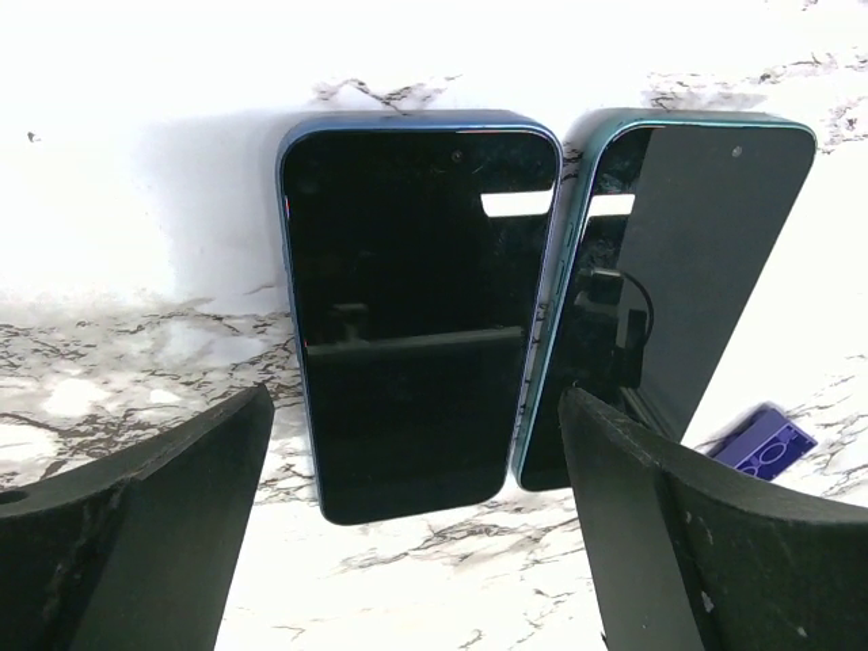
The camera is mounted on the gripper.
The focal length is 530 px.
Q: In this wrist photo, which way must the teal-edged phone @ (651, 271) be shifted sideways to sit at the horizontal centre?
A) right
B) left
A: B
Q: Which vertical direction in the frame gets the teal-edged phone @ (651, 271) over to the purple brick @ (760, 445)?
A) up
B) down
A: B
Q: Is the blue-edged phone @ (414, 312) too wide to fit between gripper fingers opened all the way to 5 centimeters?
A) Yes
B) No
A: A
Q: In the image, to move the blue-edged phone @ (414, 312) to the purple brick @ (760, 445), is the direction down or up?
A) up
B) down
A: B
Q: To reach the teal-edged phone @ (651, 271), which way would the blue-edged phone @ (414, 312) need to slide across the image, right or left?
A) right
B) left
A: A
